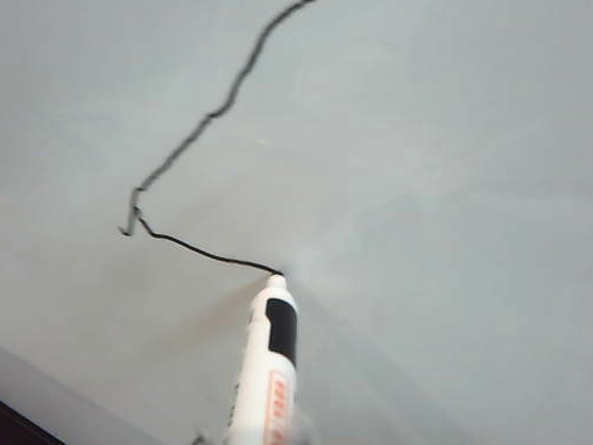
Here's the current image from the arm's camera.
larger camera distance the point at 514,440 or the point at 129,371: point at 129,371
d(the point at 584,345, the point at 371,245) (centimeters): 6.2
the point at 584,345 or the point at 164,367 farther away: point at 164,367
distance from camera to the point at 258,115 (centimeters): 16.1
